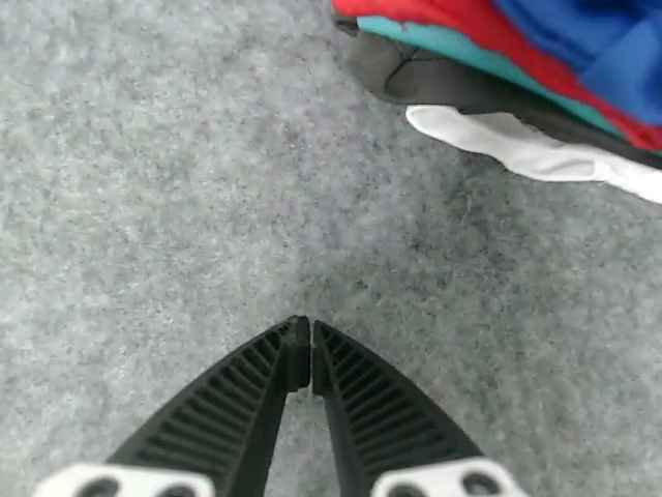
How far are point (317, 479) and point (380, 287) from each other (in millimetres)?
57

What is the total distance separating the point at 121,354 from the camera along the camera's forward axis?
0.443 feet

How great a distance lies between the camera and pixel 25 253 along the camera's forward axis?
0.451 ft

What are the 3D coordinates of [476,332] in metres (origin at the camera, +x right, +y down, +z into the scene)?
(0.039, 0.024, 0.135)

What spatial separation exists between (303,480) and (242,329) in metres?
0.04

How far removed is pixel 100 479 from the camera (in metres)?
0.07

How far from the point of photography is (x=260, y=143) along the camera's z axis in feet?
0.46

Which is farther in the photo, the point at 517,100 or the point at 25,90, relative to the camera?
the point at 25,90

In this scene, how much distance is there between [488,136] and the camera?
0.14m

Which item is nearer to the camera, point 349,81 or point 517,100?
point 517,100

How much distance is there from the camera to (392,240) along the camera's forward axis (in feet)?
0.45

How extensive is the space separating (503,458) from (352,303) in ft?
0.20

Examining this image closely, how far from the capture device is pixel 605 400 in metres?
0.13

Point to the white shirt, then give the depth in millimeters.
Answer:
(528,153), 136 millimeters

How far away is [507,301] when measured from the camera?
13.5 cm

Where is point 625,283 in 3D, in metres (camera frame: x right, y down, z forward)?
(0.082, 0.010, 0.135)
